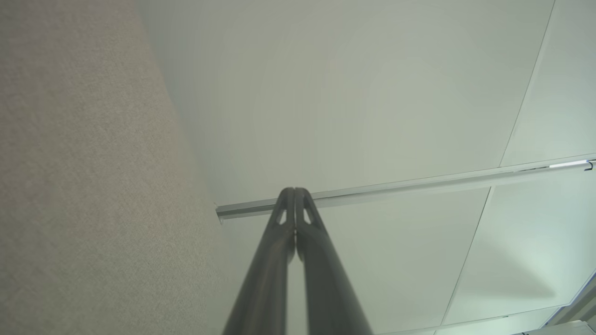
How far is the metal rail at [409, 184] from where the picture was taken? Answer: 80.4cm.
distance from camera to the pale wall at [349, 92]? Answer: 64.0cm.
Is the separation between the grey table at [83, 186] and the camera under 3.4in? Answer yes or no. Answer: No.
